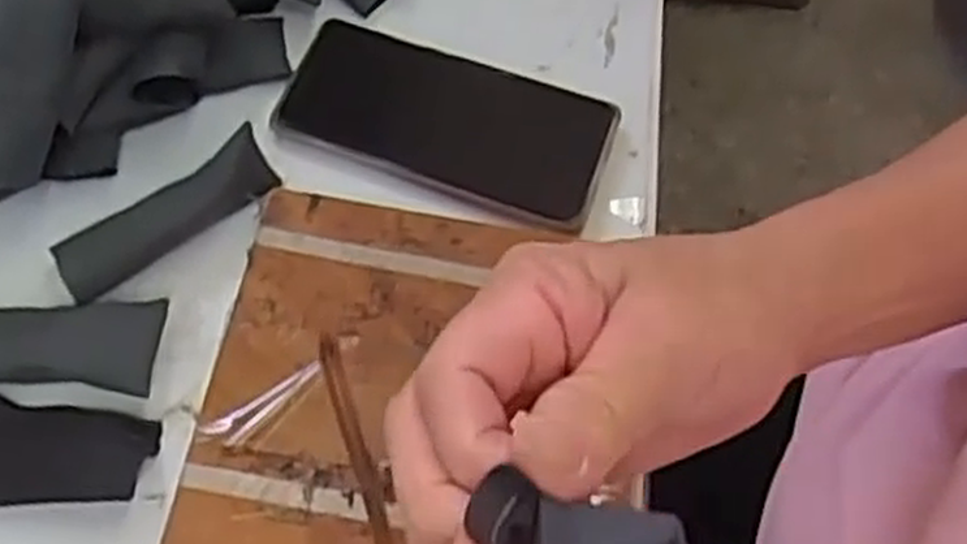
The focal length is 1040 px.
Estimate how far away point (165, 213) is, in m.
0.46
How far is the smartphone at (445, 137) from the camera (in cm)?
51.9
